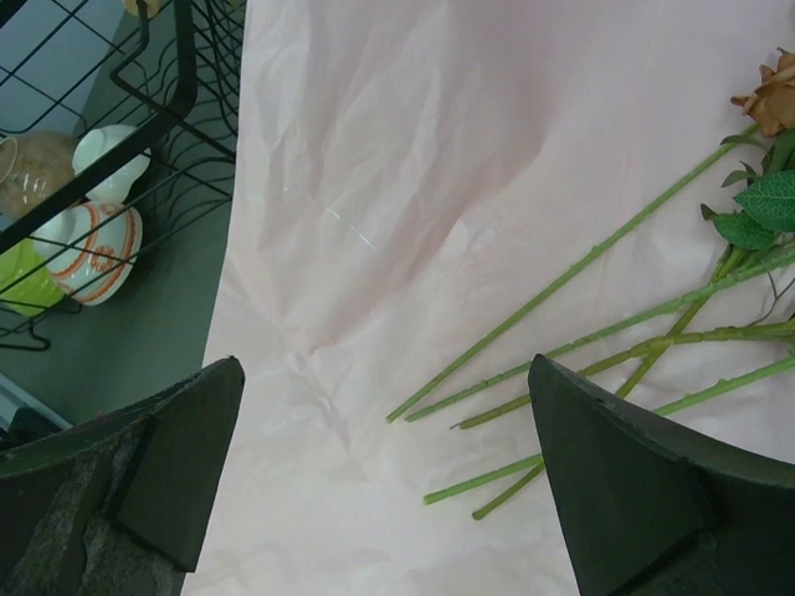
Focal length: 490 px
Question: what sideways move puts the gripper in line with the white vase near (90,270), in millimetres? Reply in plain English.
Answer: Looks like 292 millimeters to the left.

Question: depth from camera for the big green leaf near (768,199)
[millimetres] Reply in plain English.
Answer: That's 246 millimeters.

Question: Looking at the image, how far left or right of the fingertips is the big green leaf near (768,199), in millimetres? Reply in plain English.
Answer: About 193 millimeters to the right, I think.

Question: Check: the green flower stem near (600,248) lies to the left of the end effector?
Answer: No.

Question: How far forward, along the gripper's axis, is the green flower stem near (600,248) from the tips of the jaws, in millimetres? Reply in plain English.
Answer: Roughly 150 millimeters.

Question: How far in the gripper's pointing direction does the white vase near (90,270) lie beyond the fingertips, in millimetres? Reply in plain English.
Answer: 244 millimeters ahead.

